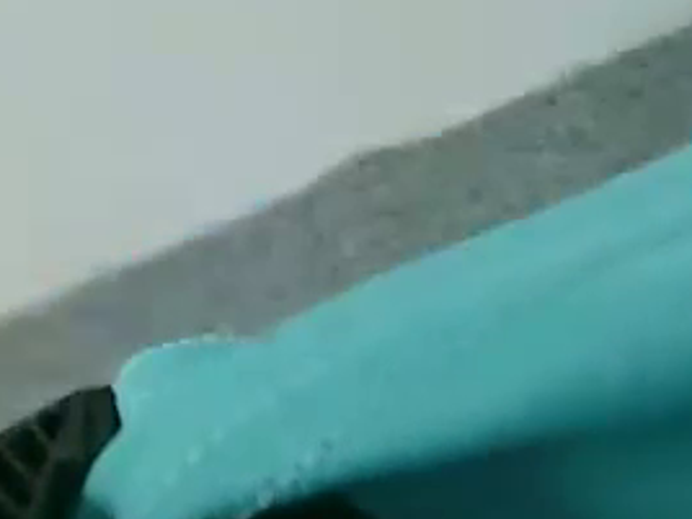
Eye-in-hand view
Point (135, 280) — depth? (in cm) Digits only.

59.0

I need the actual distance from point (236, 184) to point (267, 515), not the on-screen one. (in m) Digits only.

0.462

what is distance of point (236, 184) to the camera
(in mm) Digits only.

568

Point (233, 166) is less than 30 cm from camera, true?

No

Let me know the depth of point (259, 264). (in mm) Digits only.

554

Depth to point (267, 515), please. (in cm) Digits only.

11.2

